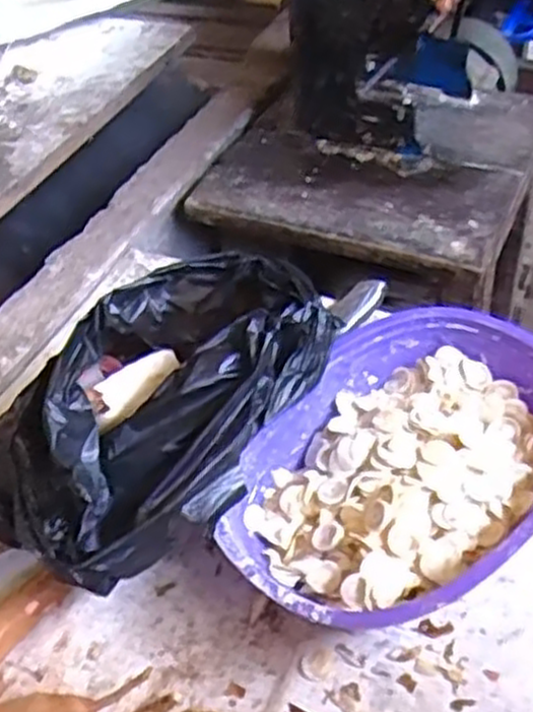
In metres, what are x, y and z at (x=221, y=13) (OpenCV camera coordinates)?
(-0.095, -0.726, 1.654)

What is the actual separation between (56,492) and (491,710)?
12.69 inches

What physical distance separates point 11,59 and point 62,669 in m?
0.990

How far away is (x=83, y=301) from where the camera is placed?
868 millimetres

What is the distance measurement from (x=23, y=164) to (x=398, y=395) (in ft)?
2.017

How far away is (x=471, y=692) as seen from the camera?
552 mm

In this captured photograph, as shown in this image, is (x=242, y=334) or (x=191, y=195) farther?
(x=191, y=195)

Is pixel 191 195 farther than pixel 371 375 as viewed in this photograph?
Yes

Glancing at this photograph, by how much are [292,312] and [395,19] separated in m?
0.368

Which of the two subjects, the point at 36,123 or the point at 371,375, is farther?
the point at 36,123

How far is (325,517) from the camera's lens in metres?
0.608

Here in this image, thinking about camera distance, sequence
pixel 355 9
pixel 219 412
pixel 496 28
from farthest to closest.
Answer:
pixel 496 28
pixel 355 9
pixel 219 412

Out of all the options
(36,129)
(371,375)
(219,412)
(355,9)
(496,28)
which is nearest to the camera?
(219,412)

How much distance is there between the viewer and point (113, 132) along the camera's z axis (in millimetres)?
1245

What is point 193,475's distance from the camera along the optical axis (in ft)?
1.889

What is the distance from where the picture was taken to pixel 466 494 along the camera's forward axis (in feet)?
1.953

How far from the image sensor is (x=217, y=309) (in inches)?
26.57

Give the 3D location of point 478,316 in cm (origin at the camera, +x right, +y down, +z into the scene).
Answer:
(17.9, -3.4, 68.9)

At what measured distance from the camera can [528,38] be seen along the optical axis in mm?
1314

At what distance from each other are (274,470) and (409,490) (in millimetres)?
114

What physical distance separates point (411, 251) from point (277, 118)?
31.3cm

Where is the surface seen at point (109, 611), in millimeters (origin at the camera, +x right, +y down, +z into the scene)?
(-120, 193, 616)

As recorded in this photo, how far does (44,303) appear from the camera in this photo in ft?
2.788
